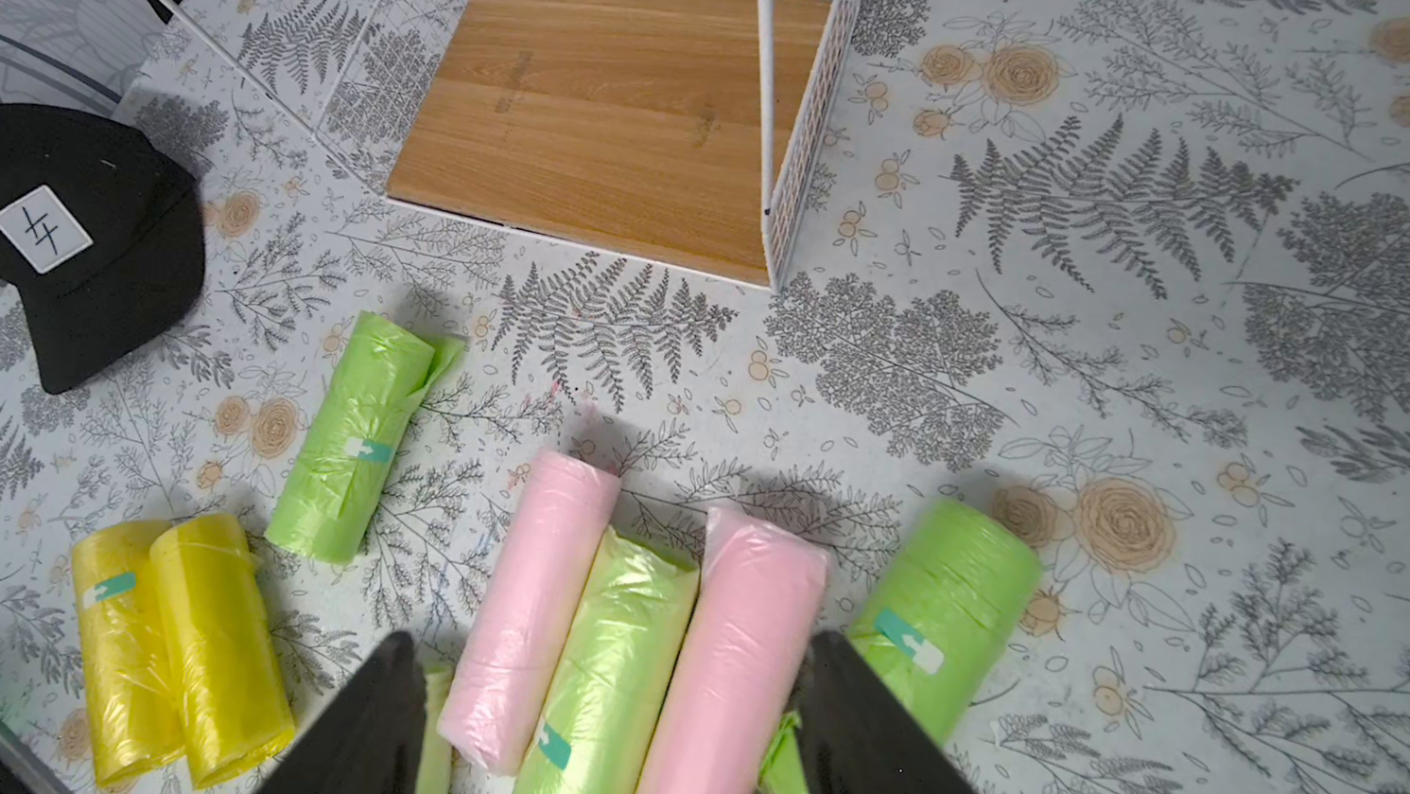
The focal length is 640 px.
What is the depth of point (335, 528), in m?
0.367
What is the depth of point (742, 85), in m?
0.412
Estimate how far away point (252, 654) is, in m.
0.364
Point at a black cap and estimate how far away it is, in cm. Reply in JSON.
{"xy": [69, 236], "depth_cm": 48.6}
